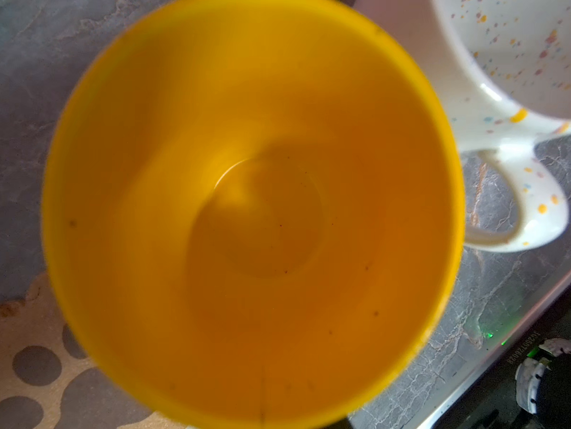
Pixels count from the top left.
**Point (443, 40) is how far from the camera?**
6.3 cm

**Point (436, 400) is how far from the camera?**
18.7 cm

**Point (499, 299) is how far from the camera?**
19.6 cm

**Point (469, 197) is how far from the camera?**
19.0 cm

**Point (453, 90) is how far from the camera?**
6.9 cm

